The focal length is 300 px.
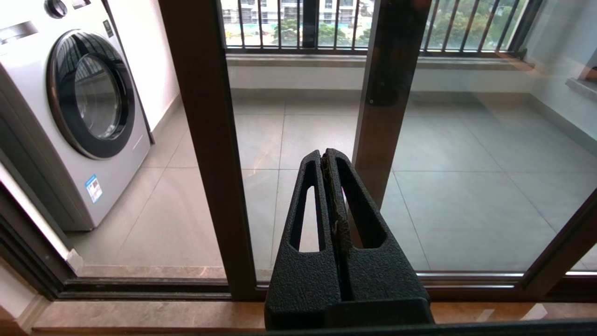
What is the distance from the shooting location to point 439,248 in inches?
35.53

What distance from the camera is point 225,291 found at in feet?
3.436

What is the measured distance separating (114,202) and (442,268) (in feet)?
4.468

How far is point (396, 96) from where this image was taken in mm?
579

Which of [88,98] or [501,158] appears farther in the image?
[88,98]

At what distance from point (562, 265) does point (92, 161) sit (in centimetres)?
171.3

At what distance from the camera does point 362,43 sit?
1.693 feet

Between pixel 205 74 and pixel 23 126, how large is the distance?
0.822m

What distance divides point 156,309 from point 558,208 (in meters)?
1.238

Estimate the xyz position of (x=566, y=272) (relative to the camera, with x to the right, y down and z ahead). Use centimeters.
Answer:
(98.3, 37.7, 105.2)

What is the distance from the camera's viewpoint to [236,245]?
0.833 metres

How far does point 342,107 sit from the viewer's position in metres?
0.595

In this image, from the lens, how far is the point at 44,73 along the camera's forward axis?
0.981 meters

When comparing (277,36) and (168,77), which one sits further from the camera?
(168,77)

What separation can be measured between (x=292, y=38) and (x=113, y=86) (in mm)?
1164

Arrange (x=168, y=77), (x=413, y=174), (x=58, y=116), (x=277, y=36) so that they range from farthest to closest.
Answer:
1. (x=168, y=77)
2. (x=58, y=116)
3. (x=413, y=174)
4. (x=277, y=36)

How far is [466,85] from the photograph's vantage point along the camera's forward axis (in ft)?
1.849

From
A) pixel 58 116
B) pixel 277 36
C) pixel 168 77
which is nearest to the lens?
pixel 277 36

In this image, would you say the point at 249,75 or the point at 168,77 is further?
the point at 168,77

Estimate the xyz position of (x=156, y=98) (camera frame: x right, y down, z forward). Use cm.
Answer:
(-81.7, -41.4, 182.5)

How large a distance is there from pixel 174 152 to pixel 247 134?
1.226 meters

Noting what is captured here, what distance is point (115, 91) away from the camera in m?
1.356

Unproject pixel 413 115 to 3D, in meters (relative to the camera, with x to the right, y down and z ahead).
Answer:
(0.245, -0.105, 0.606)
